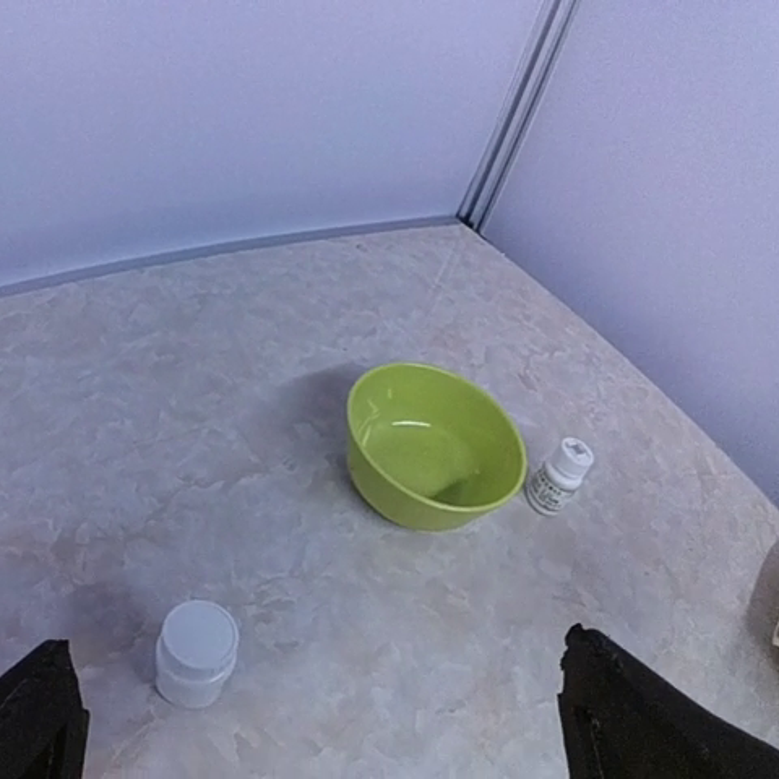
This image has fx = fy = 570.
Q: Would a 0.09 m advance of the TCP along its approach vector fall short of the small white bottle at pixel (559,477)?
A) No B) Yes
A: B) Yes
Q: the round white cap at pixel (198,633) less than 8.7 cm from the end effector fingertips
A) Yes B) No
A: B) No
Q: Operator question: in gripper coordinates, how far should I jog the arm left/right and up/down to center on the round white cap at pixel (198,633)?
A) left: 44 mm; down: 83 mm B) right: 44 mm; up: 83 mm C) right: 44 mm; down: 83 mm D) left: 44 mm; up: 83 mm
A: A) left: 44 mm; down: 83 mm
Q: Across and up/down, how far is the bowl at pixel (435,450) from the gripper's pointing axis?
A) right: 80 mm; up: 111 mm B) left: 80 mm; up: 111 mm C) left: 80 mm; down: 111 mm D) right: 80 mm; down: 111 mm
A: D) right: 80 mm; down: 111 mm
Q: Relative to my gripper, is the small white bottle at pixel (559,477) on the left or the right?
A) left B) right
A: B) right
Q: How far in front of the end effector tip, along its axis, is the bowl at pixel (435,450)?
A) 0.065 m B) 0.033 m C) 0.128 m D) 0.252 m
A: D) 0.252 m
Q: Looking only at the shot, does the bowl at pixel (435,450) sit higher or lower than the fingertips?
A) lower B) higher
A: B) higher
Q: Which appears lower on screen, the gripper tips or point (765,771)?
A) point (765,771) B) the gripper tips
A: A) point (765,771)
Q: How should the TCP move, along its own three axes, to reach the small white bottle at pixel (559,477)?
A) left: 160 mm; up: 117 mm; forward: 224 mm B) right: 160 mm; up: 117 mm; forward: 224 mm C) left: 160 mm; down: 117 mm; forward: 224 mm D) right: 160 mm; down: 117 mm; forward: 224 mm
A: D) right: 160 mm; down: 117 mm; forward: 224 mm
